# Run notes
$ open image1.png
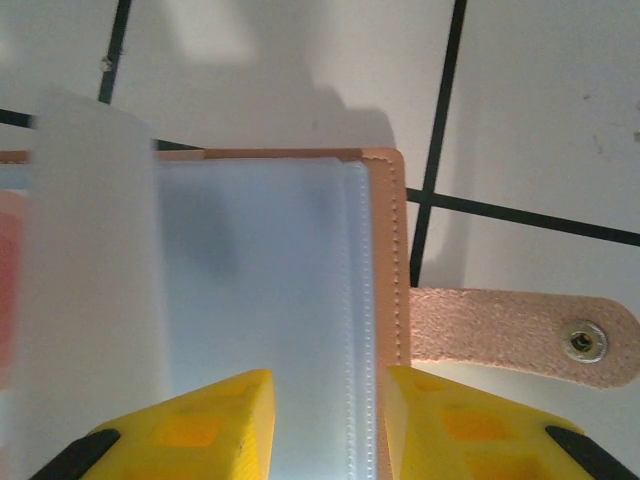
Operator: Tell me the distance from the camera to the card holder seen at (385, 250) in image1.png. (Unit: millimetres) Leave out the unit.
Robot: 113
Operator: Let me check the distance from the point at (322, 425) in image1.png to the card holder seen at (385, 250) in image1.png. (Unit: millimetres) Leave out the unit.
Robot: 51
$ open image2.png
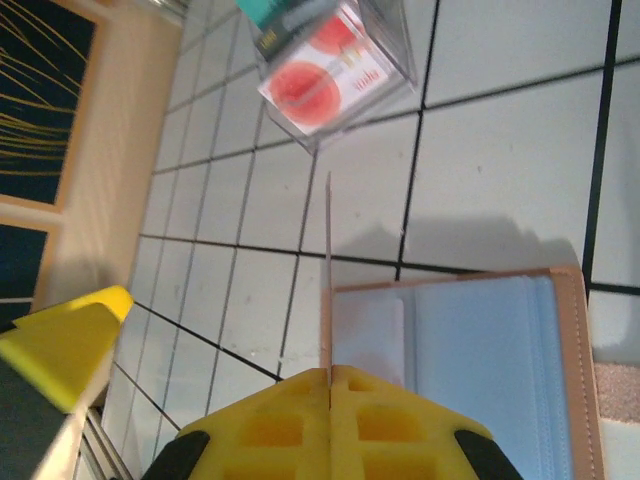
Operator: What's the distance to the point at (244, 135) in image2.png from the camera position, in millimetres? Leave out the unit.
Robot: 423
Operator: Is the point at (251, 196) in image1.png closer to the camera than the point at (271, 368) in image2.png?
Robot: yep
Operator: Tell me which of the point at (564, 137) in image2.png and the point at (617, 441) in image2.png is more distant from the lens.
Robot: point at (564, 137) in image2.png
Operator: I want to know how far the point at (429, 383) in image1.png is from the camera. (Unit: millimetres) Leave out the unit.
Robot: 80
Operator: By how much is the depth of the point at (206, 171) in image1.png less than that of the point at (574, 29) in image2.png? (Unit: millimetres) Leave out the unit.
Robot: 82
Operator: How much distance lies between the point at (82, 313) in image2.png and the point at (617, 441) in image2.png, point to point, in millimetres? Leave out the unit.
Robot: 212
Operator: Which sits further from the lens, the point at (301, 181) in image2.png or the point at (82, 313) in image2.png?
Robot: point at (301, 181) in image2.png
